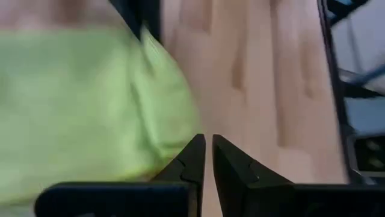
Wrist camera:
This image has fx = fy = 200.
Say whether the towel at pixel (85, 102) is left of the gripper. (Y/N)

Y

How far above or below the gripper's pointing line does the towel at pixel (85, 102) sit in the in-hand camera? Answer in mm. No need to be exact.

up: 11 mm

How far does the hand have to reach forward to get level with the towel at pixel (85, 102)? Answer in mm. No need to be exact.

43 mm

